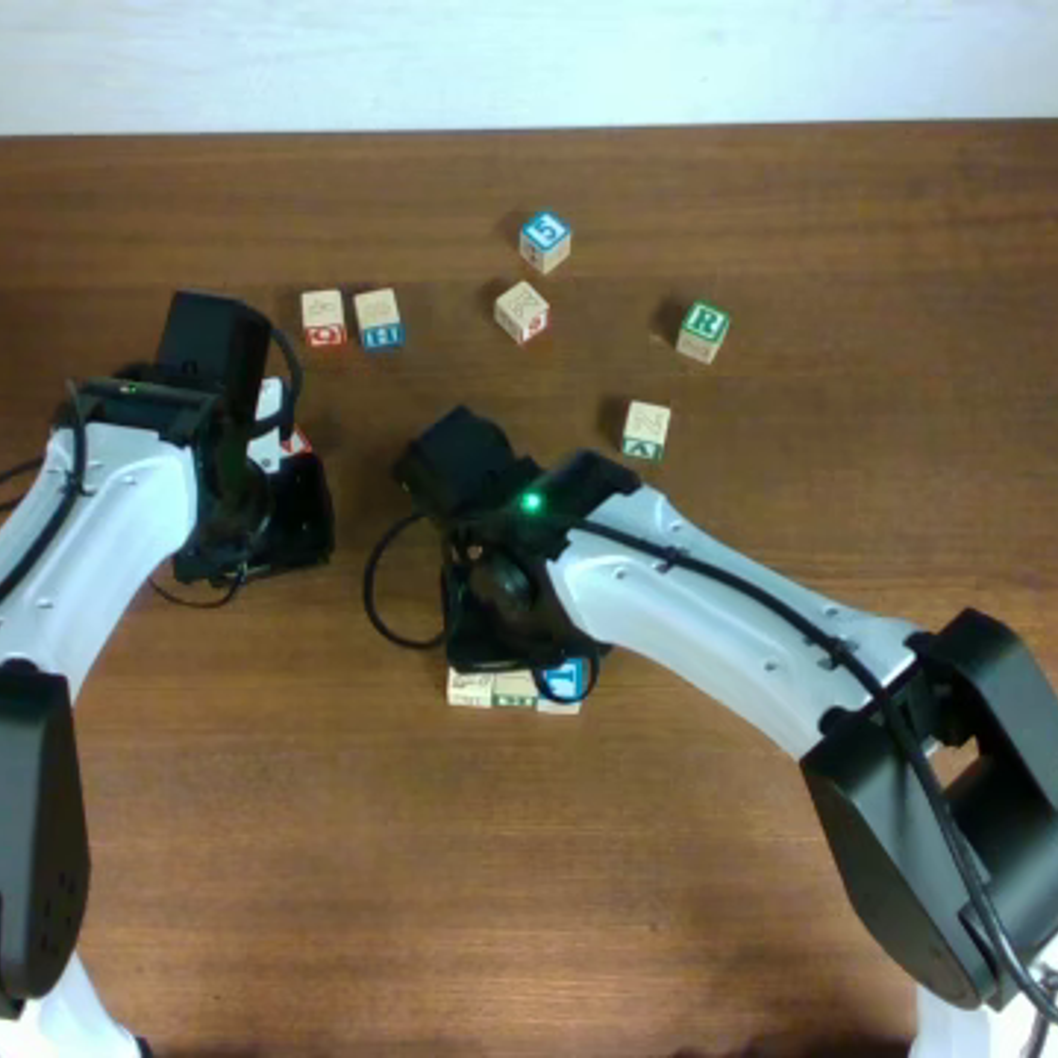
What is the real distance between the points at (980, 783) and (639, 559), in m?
0.167
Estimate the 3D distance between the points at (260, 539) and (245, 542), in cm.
1.1
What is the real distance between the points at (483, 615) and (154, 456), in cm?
26.7
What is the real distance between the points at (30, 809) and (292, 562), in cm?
37.7
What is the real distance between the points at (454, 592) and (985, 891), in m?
0.396
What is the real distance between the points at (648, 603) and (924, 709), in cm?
12.4
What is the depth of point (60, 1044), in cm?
58.6
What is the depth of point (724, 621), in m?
0.549
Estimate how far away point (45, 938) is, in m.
0.484
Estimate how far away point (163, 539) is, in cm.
61.7
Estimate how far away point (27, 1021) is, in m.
0.533
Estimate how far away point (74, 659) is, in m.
0.526
